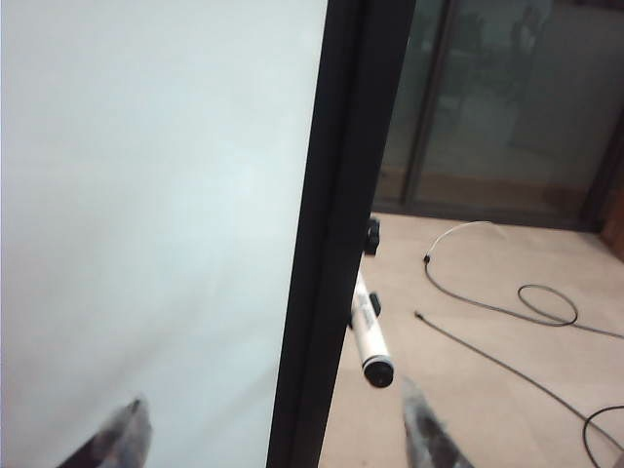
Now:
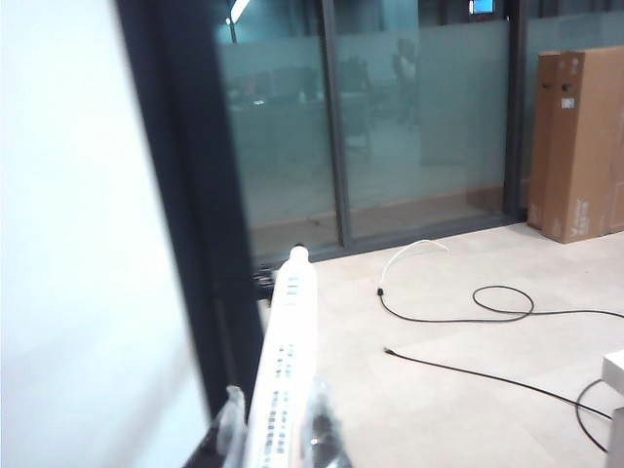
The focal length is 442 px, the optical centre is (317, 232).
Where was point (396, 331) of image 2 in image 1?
[431, 300]
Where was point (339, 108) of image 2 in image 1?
[442, 65]
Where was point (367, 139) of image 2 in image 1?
[460, 104]
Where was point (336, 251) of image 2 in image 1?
[395, 207]
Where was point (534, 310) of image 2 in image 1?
[576, 322]
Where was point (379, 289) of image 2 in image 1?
[427, 256]
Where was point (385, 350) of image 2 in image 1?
[415, 313]
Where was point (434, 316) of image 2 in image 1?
[472, 297]
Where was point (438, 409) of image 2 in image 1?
[450, 382]
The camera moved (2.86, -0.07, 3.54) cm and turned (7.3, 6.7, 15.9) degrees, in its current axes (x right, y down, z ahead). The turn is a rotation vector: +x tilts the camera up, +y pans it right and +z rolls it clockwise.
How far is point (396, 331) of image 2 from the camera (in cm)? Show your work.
Match in image 1: (431, 300)
Lens distortion: small
Without the rotation = (431, 300) rotated by (-7.3, -6.7, -15.9) degrees = (402, 329)
Disparity in x = 402 − 396 = 6 px, too small to triangulate
Depth by eye ≈ 180.0 cm
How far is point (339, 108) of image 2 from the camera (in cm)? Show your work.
Match in image 1: (442, 65)
Lens distortion: small
Without the rotation = (442, 65) rotated by (-7.3, -6.7, -15.9) degrees = (345, 110)
Disparity in x = 345 − 339 = 6 px, too small to triangulate
Depth by eye ≈ 226.3 cm
